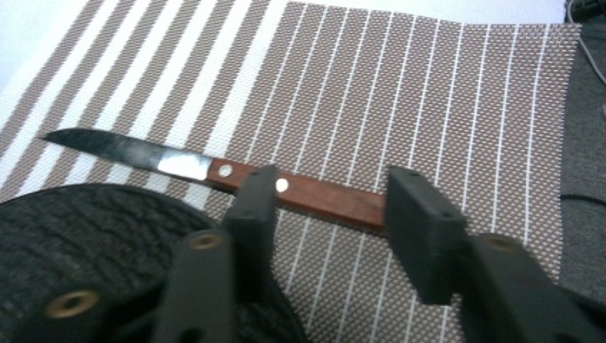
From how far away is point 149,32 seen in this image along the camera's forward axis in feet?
0.627

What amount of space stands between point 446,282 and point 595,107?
1096 mm

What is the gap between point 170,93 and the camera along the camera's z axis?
6.81 inches

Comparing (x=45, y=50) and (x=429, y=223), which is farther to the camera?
(x=45, y=50)

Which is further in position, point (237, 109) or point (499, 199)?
point (237, 109)

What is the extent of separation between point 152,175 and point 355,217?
0.103 meters

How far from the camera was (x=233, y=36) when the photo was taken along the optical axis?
0.601 ft

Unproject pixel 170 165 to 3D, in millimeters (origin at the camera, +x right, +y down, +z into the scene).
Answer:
(-66, -3, 156)

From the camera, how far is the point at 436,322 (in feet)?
0.399

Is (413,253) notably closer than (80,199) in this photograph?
Yes

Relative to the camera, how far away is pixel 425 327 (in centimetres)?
12.1

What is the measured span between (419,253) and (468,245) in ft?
0.039

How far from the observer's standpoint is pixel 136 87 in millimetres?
177

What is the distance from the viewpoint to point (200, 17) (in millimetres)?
191

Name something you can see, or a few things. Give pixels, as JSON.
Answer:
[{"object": "knife", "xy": [236, 177]}]

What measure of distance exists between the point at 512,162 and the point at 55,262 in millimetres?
206

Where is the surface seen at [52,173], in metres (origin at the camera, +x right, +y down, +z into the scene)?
(-0.133, 0.001, 0.163)

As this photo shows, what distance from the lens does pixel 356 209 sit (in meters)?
0.130
